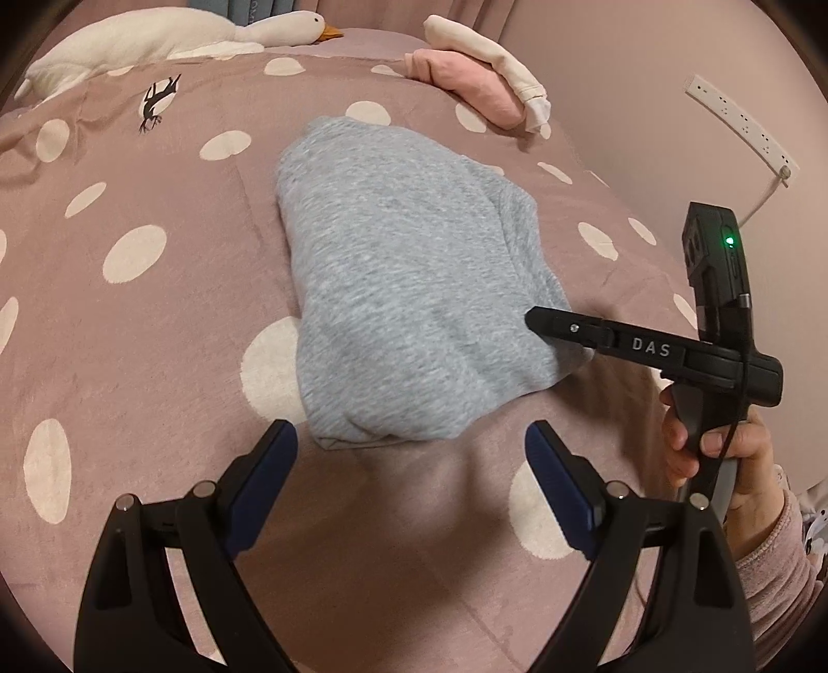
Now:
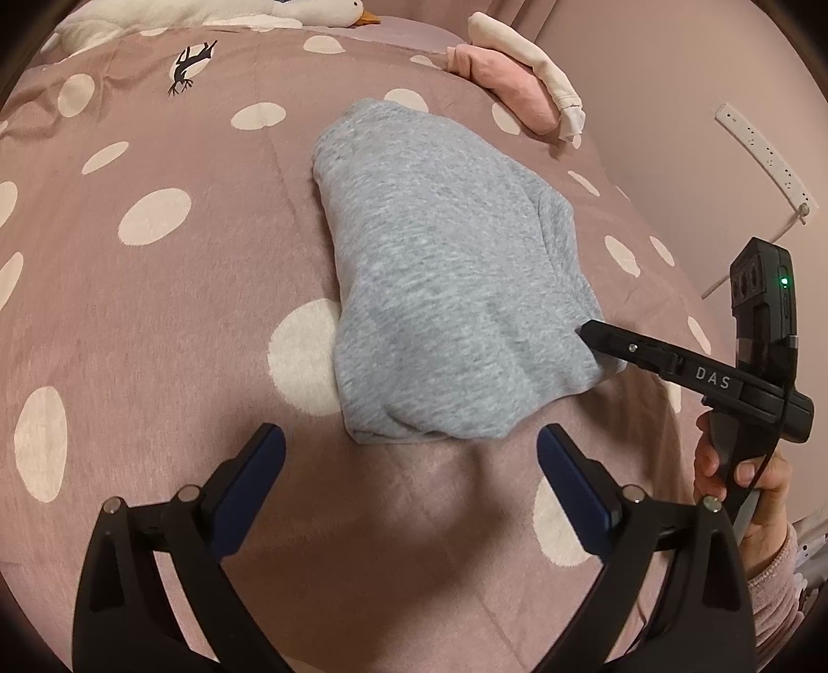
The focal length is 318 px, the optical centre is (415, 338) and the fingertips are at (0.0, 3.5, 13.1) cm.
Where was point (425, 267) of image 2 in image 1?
[367, 283]
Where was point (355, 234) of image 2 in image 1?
[305, 256]
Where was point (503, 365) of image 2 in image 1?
[450, 369]
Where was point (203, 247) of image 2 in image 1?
[178, 278]
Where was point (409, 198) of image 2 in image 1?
[354, 216]
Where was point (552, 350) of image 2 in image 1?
[506, 349]
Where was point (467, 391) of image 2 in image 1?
[415, 396]
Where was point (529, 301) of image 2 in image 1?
[479, 304]
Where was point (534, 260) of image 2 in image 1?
[494, 260]
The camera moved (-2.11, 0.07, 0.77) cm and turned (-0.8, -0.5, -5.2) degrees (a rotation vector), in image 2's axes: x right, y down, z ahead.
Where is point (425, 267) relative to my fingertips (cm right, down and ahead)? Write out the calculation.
Match in image 1: (367, 283)
Lens distortion: small
Without the rotation = (367, 283) rotated by (0.8, 0.5, 5.2) degrees = (375, 274)
Shift in x = 375 - 425 = -50 px
Pixels from centre = 375 - 415 = -40 px
Depth = (focal length * move right - pixels from centre * move ahead) / shift = (318 * (-2.11) - (-40) * 0.77) / (-50) = (-670.98 - (-30.8)) / (-50) = -640.18 / (-50) = 12.8 cm
Right of the camera = (x - centre x) * depth / focal length = (425 - 415) * 12.8 / 318 = 0.4 cm
Down from the camera = (y - centre y) * depth / focal length = (267 - 338) * 12.8 / 318 = -2.9 cm
From the fingertips = (right, down, depth) - fingertips = (0.4, -2.9, 12.8) - (0.0, 3.5, 13.1) = (0.4, -6.4, -0.3) cm
Would the fingertips close on that exact spot? no
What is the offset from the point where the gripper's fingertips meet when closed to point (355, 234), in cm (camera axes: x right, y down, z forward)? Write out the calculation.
Match in image 1: (305, 256)
Lens distortion: too large to triangulate
Depth: about 13.4 cm
Right of the camera: about -2.6 cm
Down from the camera: about -4.6 cm
From the fingertips = (right, down, depth) - fingertips = (-2.6, -4.6, 13.4) - (0.0, 3.5, 13.1) = (-2.6, -8.1, 0.3) cm
Would the fingertips close on that exact spot? no
